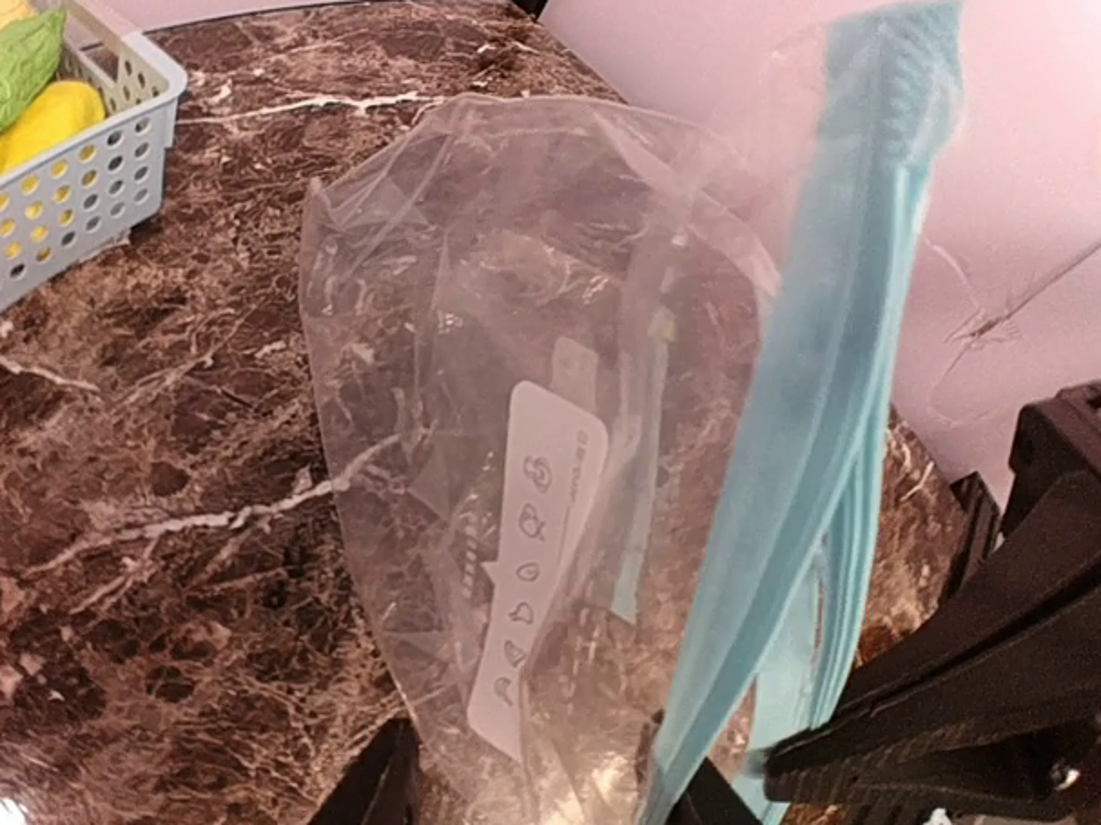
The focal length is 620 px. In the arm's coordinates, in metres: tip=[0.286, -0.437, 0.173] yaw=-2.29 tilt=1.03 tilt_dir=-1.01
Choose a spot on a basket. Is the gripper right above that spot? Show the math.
Basket: at (46, 216)
Where the gripper would land: (358, 745)
Offset right in the image ≈ -0.177 m
Offset up in the image ≈ 0.181 m
Image right, in the arm's axes = (cos(yaw), sin(yaw)) = (cos(-2.29), sin(-2.29)) = (-0.659, -0.752)
Image up, in the arm's axes = (-sin(yaw), cos(yaw)) = (0.752, -0.659)
Move = offset right * image right + offset up * image up = -0.177 * (-0.659, -0.752) + 0.181 * (0.752, -0.659) = (0.253, 0.014) m
Target = tip + move = (0.286, -0.437) + (0.253, 0.014) = (0.539, -0.423) m
Length of the move = sqrt(0.253^2 + 0.014^2) = 0.253 m
Lined up (within 0.02 m)? 0.253 >= 0.02, so no
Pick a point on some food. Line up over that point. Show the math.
Food: at (66, 107)
Where the gripper would land: (358, 745)
Offset right in the image ≈ -0.197 m
Offset up in the image ≈ 0.241 m
Image right, in the arm's axes = (cos(yaw), sin(yaw)) = (cos(-2.29), sin(-2.29)) = (-0.659, -0.752)
Image up, in the arm's axes = (-sin(yaw), cos(yaw)) = (0.752, -0.659)
Move = offset right * image right + offset up * image up = -0.197 * (-0.659, -0.752) + 0.241 * (0.752, -0.659) = (0.311, -0.011) m
Target = tip + move = (0.286, -0.437) + (0.311, -0.011) = (0.597, -0.448) m
Length of the move = sqrt(0.311^2 + (-0.011)^2) = 0.311 m
Lined up before the move (within 0.02 m)? 0.311 >= 0.02, so no
